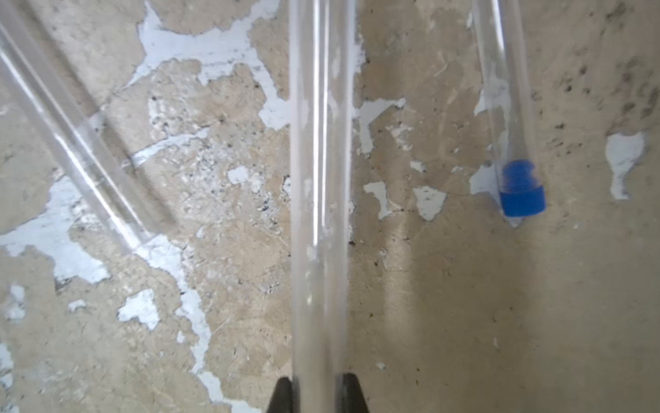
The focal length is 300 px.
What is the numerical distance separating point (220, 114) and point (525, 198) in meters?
0.126

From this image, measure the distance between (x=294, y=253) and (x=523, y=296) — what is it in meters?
0.115

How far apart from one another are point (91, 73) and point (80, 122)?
0.016m

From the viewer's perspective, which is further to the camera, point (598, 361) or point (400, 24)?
point (598, 361)

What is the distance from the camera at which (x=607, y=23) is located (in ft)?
0.463

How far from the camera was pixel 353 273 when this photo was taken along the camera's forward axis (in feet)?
0.436

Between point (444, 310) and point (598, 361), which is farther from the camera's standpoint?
point (598, 361)

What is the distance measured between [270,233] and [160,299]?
0.170 feet

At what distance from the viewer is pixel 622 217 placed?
15.8cm

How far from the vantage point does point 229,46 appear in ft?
0.365

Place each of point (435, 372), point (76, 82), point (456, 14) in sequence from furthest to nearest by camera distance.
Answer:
point (435, 372) > point (456, 14) > point (76, 82)

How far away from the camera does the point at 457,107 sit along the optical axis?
132 millimetres

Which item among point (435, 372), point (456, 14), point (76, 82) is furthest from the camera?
point (435, 372)

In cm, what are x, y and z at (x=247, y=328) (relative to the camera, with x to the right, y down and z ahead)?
(-3.6, 4.9, 12.6)

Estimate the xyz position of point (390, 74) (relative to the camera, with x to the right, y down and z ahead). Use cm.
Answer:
(2.3, -4.8, 12.5)

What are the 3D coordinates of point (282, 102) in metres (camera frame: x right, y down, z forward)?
(-0.019, -0.037, 0.118)

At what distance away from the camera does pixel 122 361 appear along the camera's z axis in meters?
0.117

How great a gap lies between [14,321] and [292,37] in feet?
0.484

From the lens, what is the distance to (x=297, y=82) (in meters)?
0.118

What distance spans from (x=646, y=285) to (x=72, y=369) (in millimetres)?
277

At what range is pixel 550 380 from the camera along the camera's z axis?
16.4cm

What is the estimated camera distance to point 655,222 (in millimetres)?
162

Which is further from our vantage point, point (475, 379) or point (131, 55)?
point (475, 379)
